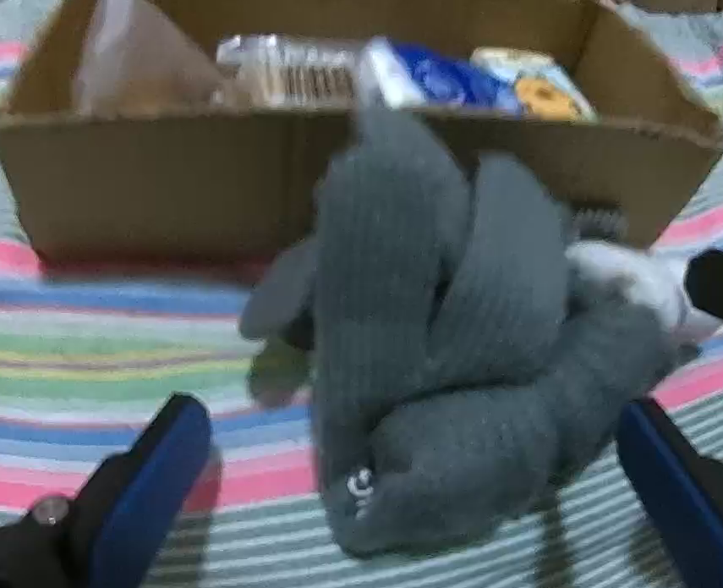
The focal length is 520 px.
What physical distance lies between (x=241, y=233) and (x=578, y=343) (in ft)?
0.35

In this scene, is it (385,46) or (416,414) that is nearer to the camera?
(416,414)

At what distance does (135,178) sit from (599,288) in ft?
0.42

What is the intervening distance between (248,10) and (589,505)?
0.24 meters

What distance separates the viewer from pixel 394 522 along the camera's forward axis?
0.10 metres

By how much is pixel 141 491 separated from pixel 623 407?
0.341 feet

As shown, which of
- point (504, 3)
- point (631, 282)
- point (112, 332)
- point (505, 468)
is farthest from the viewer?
point (504, 3)

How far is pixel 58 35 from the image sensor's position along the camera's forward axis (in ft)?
0.49

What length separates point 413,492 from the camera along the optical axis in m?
0.10

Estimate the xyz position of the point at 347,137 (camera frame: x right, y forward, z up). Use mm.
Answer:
(-4, 132, 41)

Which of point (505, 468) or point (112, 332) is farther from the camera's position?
point (112, 332)

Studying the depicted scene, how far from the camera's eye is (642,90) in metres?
0.20

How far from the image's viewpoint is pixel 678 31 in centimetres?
37.4

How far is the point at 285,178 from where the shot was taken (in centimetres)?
14.4

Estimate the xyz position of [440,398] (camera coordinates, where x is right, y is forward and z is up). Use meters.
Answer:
(0.017, 0.110, -0.023)

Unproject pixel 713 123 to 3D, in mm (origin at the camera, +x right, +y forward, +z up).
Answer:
(138, 162, 66)

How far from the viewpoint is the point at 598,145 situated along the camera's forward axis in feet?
0.48

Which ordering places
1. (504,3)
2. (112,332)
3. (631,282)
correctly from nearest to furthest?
(631,282), (112,332), (504,3)

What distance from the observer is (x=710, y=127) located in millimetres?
164

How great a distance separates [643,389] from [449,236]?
0.07 metres

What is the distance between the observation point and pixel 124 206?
14.3cm

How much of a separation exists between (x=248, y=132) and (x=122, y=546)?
9.9 cm

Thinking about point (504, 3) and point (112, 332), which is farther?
point (504, 3)
